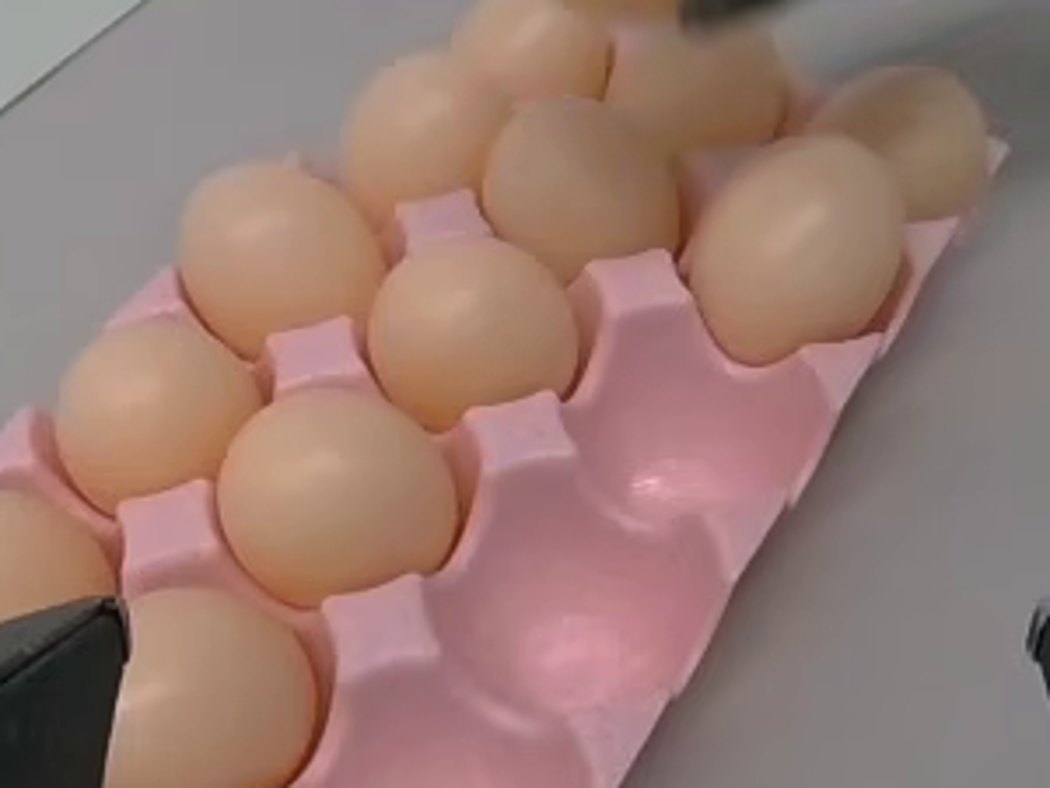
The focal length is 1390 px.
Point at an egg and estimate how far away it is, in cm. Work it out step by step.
Location: (337, 499)
Opposite edges: (223, 523), (441, 458)
Apparent size = √((441 - 223)² + (523 - 458)²) = 227 px
Physical size ≈ 3.8 cm
Distance = focal length · physical size / apparent size = 1390 · 3.8 / 227 = 23.3 cm
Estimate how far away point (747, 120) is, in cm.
29.9
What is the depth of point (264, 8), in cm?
39.7
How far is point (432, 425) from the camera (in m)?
0.25
